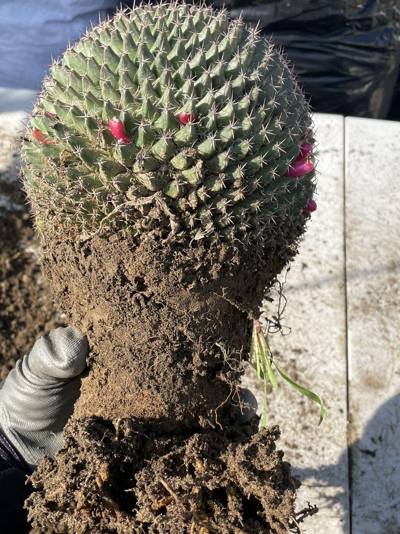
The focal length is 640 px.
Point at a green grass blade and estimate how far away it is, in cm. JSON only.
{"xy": [266, 356], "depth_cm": 32.7}
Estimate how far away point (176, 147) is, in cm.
28.0
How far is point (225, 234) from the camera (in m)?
0.293
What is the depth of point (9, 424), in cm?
36.4
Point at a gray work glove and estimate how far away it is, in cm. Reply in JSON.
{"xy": [246, 406], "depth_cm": 33.5}
